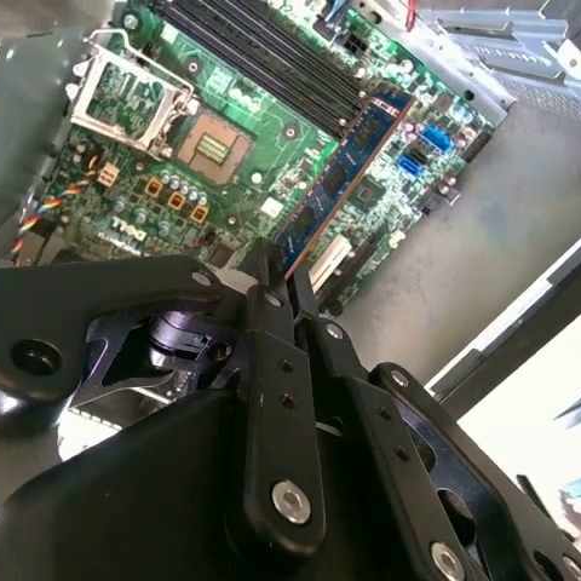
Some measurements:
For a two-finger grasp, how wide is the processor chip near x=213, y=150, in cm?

4.0 cm.

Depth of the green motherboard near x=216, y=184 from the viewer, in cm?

33.7 cm.

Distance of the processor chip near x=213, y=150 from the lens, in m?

0.327 m.

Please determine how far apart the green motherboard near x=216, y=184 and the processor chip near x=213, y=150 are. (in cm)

2.3 cm.

